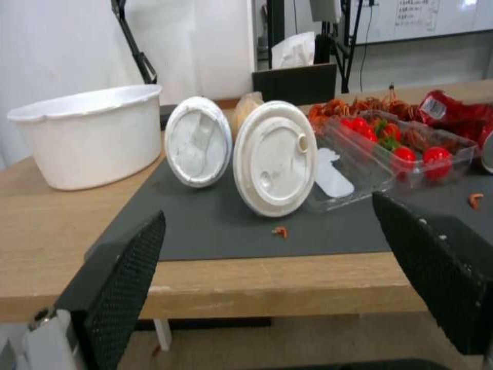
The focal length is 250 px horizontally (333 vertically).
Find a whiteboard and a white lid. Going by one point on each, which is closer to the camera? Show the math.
Whiteboard: pixel (398, 19), depth ≈ 225.0 cm
White lid: pixel (275, 157), depth ≈ 24.1 cm
Compare the depths: 24.1 < 225.0
Closer: white lid
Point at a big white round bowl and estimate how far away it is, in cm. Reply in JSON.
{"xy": [91, 139], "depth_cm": 35.0}
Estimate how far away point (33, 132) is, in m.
0.339
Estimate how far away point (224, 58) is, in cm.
72.1
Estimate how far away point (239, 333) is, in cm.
107.8
